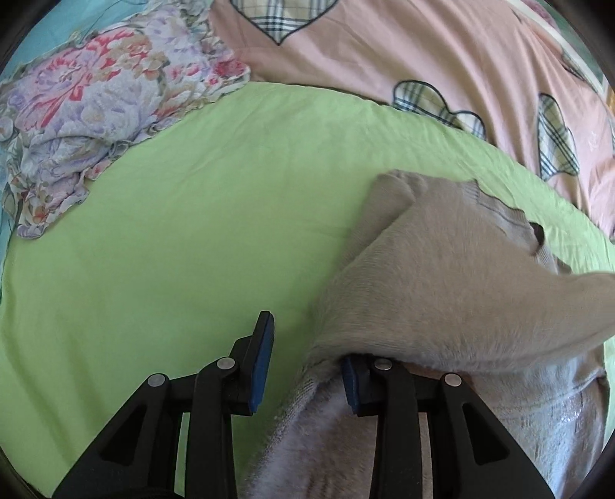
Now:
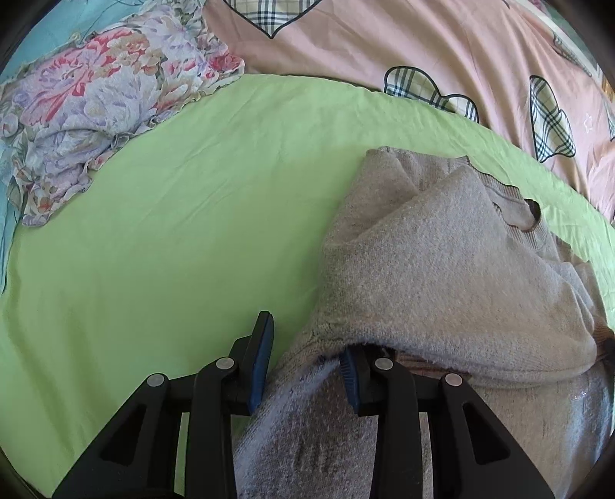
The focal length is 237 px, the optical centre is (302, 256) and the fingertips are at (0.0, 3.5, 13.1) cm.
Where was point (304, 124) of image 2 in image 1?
[312, 139]
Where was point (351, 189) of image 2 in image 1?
[361, 218]
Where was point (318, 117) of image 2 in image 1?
[326, 132]
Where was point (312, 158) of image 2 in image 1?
[321, 179]
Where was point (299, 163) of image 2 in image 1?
[307, 184]
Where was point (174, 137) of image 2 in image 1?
[175, 147]
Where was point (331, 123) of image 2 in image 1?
[340, 140]
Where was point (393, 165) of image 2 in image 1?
[404, 193]
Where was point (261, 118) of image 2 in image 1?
[268, 131]
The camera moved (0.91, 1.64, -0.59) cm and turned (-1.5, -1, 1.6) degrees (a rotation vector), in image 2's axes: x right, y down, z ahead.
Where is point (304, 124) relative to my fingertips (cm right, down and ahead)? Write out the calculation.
In image 1: (312, 139)
Lens distortion: too large to triangulate
Depth ≈ 23.5 cm
Right of the camera ≈ 0.1 cm
Down from the camera ≈ -14.8 cm
Offset = (right, down, depth) − fingertips = (0.1, -14.8, 23.5) − (0.0, 3.5, 13.1) = (0.1, -18.3, 10.4) cm
If I closed now, would that point be between the fingertips? no
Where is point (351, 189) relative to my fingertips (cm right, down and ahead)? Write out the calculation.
In image 1: (361, 218)
Lens distortion: small
Without the rotation = (361, 218) rotated by (1.5, 1, -1.6) degrees = (365, 210)
Shift in y = 210 − 189 = 21 px
Pixels from centre = 210 − 256 = -46 px
Depth = (focal length × move down − pixels from centre × move ahead) ÷ shift = (237 × 1.64 − (-46) × (-0.59)) ÷ 21 = (388.68 − 27.14) ÷ 21 = 361.54 ÷ 21 = 17.2 cm
Right of the camera ≈ 3.7 cm
Down from the camera ≈ -5.1 cm
Offset = (right, down, depth) − fingertips = (3.7, -5.1, 17.2) − (0.0, 3.5, 13.1) = (3.7, -8.6, 4.1) cm
If I closed now, would that point be between the fingertips? no
